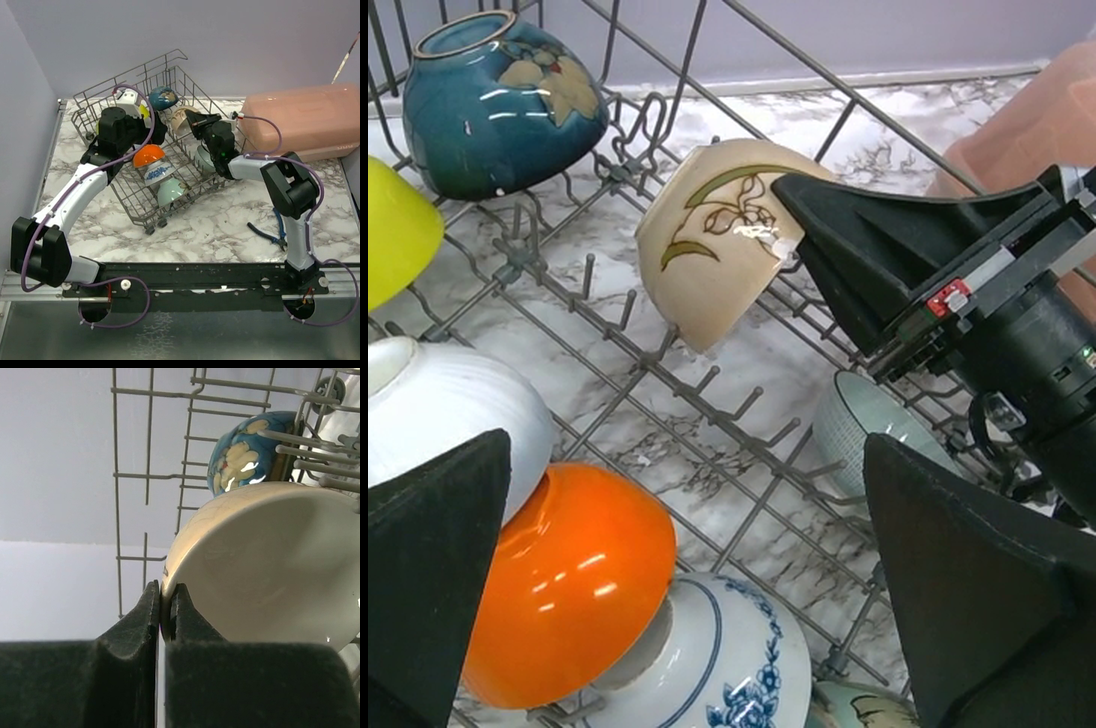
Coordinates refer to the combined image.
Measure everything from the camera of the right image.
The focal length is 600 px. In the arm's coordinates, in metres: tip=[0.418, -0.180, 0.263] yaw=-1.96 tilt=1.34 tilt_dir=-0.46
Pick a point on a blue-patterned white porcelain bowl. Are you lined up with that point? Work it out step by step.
Blue-patterned white porcelain bowl: at (715, 668)
Spot straight below the gripper: (621, 537)
Offset right in the picture ≈ 0.040 m
Offset up in the picture ≈ -0.051 m
Picture right, in the arm's axes = (cos(yaw), sin(yaw)) = (cos(-1.96), sin(-1.96)) = (-0.379, -0.925)
Picture up, in the arm's axes = (-sin(yaw), cos(yaw)) = (0.925, -0.379)
Move = offset right × picture right + offset up × picture up = 0.040 × (-0.379, -0.925) + (-0.051) × (0.925, -0.379) = (-0.062, -0.018) m
Target = tip + move = (0.418, -0.180) + (-0.062, -0.018) = (0.356, -0.198) m
Length of the move = √((-0.062)² + (-0.018)²) = 0.065 m
Lined up (within 0.02 m)? 0.065 ≥ 0.02, so no
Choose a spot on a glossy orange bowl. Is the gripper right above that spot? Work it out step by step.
Glossy orange bowl: at (580, 583)
Spot straight below the gripper: (621, 537)
Offset right in the picture ≈ -0.016 m
Offset up in the picture ≈ -0.019 m
Picture right, in the arm's axes = (cos(yaw), sin(yaw)) = (cos(-1.96), sin(-1.96)) = (-0.379, -0.925)
Picture up, in the arm's axes = (-sin(yaw), cos(yaw)) = (0.925, -0.379)
Move = offset right × picture right + offset up × picture up = -0.016 × (-0.379, -0.925) + (-0.019) × (0.925, -0.379) = (-0.012, 0.022) m
Target = tip + move = (0.418, -0.180) + (-0.012, 0.022) = (0.406, -0.158) m
Length of the move = √((-0.012)² + 0.022²) = 0.025 m
Lined up (within 0.02 m)? 0.025 ≥ 0.02, so no
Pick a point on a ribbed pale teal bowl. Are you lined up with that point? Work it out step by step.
Ribbed pale teal bowl: at (842, 429)
Spot straight below the gripper: (621, 537)
Offset right in the picture ≈ 0.119 m
Offset up in the picture ≈ 0.067 m
Picture right, in the arm's axes = (cos(yaw), sin(yaw)) = (cos(-1.96), sin(-1.96)) = (-0.379, -0.925)
Picture up, in the arm's axes = (-sin(yaw), cos(yaw)) = (0.925, -0.379)
Move = offset right × picture right + offset up × picture up = 0.119 × (-0.379, -0.925) + 0.067 × (0.925, -0.379) = (0.017, -0.135) m
Target = tip + move = (0.418, -0.180) + (0.017, -0.135) = (0.435, -0.315) m
Length of the move = √(0.017² + (-0.135)²) = 0.136 m
Lined up (within 0.02 m)? 0.136 ≥ 0.02, so no
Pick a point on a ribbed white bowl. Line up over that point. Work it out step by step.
Ribbed white bowl: at (407, 411)
Spot straight below the gripper: (621, 537)
Offset right in the picture ≈ -0.090 m
Offset up in the picture ≈ 0.040 m
Picture right, in the arm's axes = (cos(yaw), sin(yaw)) = (cos(-1.96), sin(-1.96)) = (-0.379, -0.925)
Picture up, in the arm's axes = (-sin(yaw), cos(yaw)) = (0.925, -0.379)
Move = offset right × picture right + offset up × picture up = -0.090 × (-0.379, -0.925) + 0.040 × (0.925, -0.379) = (0.071, 0.068) m
Target = tip + move = (0.418, -0.180) + (0.071, 0.068) = (0.489, -0.112) m
Length of the move = √(0.071² + 0.068²) = 0.098 m
Lined up before moving (within 0.02 m)? 0.098 ≥ 0.02, so no
